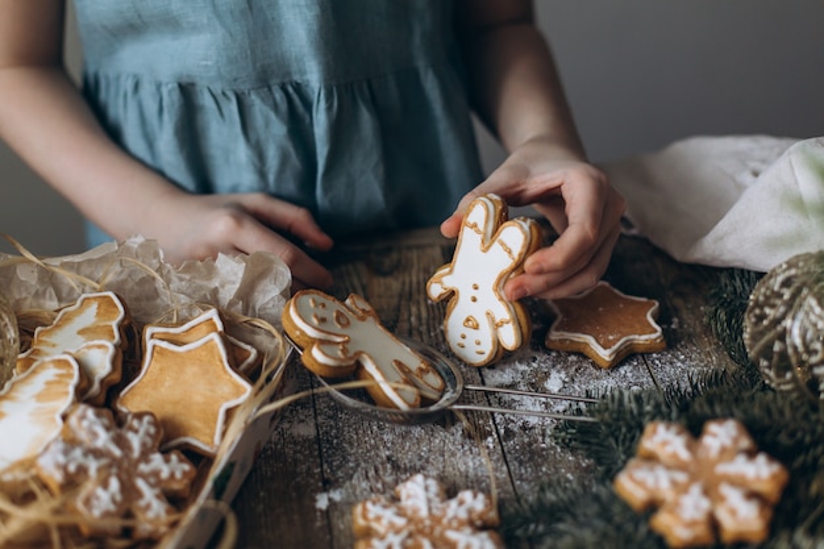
What width must the gripper clear to close on the star-shaped cookie seen at (187, 391)?
(a) 6.4 cm
(b) 3.7 cm
(c) 10.8 cm
(d) 2.2 cm
a
What's the actual width across the snowflake-shaped cookie seen at (116, 473)?
(a) 15.3 cm
(b) 10.0 cm
(c) 6.6 cm
c
